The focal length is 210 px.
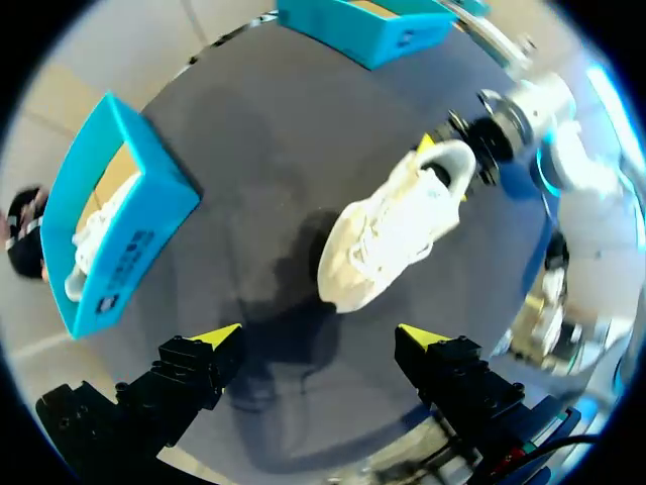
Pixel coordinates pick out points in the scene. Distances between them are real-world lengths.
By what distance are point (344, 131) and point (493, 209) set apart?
0.340m

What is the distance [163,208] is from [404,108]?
17.29 inches

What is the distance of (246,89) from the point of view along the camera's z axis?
30.4cm

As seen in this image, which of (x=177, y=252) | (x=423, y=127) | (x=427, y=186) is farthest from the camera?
(x=423, y=127)

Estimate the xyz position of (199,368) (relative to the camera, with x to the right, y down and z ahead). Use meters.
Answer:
(-0.041, 0.041, 0.056)

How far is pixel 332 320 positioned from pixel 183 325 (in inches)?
10.21

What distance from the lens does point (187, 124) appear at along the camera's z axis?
29.6cm

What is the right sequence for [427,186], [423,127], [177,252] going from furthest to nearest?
[423,127] → [177,252] → [427,186]

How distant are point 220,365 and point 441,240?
0.360m

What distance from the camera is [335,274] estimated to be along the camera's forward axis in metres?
0.253

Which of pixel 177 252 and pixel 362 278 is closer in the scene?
pixel 362 278

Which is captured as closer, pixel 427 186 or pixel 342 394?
pixel 427 186

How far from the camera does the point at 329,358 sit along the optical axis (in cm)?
31.4

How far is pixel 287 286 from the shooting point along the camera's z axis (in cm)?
31.0

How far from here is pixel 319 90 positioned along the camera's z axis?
312mm

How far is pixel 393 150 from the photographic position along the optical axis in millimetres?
320

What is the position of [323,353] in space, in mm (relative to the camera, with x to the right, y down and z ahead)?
(4, 169, 313)

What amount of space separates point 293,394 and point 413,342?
0.329 meters

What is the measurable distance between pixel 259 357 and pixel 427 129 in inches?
19.84

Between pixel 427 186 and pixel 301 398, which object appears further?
pixel 301 398

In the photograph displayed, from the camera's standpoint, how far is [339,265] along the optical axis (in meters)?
0.252

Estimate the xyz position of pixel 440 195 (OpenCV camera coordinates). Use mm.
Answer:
(139, -60, 216)

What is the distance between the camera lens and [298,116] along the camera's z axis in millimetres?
310
